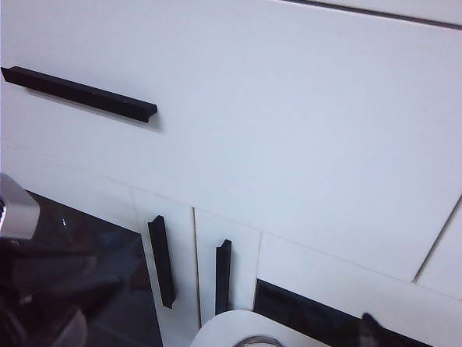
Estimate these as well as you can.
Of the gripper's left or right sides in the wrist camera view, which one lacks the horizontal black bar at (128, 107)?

Right

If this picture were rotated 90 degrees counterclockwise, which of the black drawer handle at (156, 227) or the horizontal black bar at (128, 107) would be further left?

The horizontal black bar

